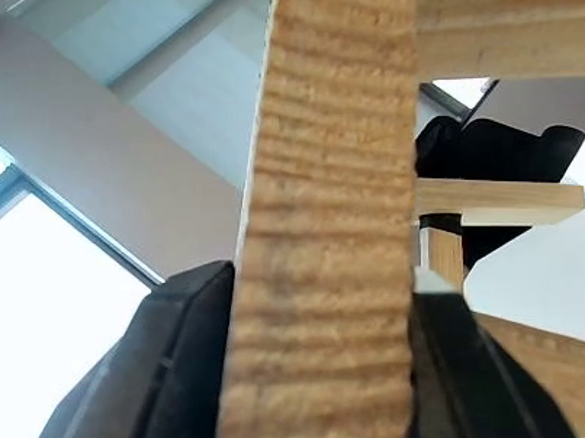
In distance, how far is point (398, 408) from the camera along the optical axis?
6.9 centimetres

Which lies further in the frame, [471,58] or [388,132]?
[471,58]

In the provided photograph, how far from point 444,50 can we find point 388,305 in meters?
0.091

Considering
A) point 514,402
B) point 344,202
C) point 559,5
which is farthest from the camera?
point 559,5

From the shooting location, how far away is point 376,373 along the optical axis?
0.070 m

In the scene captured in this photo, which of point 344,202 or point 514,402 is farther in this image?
point 344,202

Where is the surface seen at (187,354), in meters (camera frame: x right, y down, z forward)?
(-0.016, 0.021, 0.068)

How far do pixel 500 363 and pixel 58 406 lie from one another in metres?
0.062

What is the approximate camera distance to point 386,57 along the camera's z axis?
95mm

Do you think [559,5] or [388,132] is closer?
[388,132]

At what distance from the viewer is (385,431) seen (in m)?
0.068

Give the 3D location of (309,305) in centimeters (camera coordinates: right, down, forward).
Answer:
(0.3, 1.5, 7.4)

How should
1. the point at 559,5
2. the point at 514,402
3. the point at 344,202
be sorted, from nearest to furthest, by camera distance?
the point at 514,402
the point at 344,202
the point at 559,5

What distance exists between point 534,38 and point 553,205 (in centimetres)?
11.8

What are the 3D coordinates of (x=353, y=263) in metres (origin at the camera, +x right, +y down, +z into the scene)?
(0.011, 0.008, 0.077)

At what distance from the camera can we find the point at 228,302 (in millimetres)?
85

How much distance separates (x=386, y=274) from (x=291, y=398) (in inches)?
1.04

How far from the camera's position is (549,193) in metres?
0.219

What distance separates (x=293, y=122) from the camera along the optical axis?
0.291ft

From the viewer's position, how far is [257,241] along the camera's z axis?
0.078m

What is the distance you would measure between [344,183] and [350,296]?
0.073 feet

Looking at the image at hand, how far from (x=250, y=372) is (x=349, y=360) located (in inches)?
0.63

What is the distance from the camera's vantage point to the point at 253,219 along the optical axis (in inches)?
3.16
